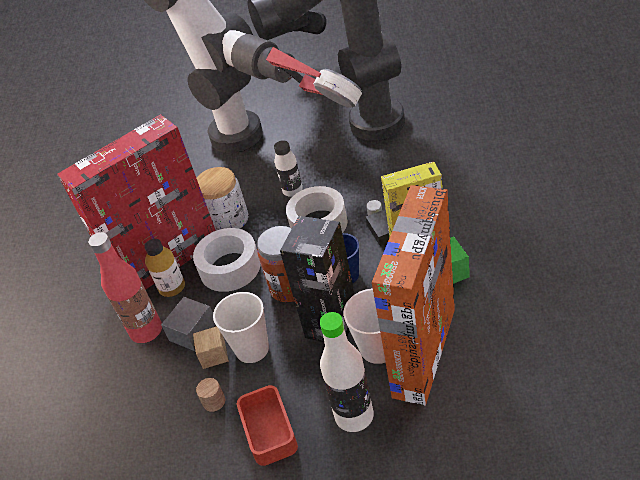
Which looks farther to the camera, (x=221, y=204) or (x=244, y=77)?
(x=244, y=77)

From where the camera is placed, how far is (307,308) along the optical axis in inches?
47.85

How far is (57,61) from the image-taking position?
2.083 m

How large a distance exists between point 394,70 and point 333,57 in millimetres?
377

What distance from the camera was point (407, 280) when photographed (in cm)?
97.5

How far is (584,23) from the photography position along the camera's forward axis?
179.6 cm

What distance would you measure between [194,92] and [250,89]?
0.257m

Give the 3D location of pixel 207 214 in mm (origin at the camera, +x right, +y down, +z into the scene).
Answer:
(-210, -48, 1429)

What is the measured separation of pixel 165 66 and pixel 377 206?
0.832 meters

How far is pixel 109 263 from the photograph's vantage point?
1.212 meters

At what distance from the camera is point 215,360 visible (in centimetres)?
126.5

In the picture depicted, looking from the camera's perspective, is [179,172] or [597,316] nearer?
[597,316]

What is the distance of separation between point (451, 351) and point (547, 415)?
17.8 centimetres

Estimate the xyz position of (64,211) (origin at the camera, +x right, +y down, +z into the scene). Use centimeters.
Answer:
(-54.3, -6.1, 162.5)

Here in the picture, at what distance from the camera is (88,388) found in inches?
50.57

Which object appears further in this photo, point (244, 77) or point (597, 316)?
point (244, 77)

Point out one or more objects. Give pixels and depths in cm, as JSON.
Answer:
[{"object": "block", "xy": [379, 227], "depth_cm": 140.2}, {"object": "bottle", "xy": [344, 377], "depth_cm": 104.6}]

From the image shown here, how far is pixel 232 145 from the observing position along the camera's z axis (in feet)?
5.413
